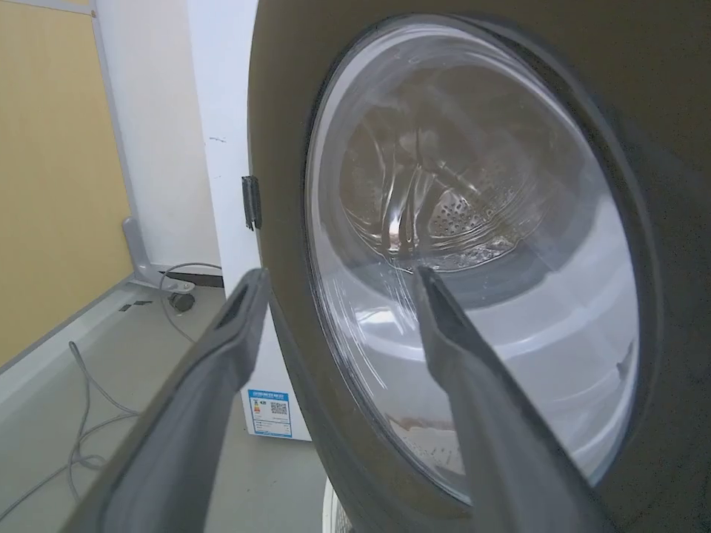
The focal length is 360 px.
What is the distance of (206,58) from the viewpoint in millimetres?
368

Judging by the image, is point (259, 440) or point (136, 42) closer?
point (259, 440)

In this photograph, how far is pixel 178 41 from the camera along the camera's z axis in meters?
0.82

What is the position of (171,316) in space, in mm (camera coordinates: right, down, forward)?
(-523, 142, 1013)

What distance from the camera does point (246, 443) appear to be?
2.171ft

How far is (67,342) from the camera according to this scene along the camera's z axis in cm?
87.5

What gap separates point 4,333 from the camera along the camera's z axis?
0.71m

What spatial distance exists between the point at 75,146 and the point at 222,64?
0.69 meters

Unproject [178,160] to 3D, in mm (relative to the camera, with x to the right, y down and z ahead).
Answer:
(-484, -289, 961)

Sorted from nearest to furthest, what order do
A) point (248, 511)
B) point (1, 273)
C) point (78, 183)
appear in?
point (248, 511) < point (1, 273) < point (78, 183)

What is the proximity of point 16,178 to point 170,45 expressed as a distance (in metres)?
0.45

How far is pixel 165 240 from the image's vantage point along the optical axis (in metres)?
1.09

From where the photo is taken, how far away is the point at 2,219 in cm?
68.1

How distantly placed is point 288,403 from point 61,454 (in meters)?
0.44

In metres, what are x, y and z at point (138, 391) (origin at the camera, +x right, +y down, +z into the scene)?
(-0.468, 0.272, 0.768)

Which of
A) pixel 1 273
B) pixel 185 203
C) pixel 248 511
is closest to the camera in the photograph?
pixel 248 511

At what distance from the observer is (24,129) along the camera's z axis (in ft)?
2.28

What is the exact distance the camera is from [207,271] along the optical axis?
1105mm

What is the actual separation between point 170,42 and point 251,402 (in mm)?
839

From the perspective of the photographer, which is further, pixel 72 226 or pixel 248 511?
pixel 72 226

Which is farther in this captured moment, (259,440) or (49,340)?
(49,340)

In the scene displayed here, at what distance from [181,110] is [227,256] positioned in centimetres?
63.4

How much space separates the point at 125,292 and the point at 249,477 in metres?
0.74
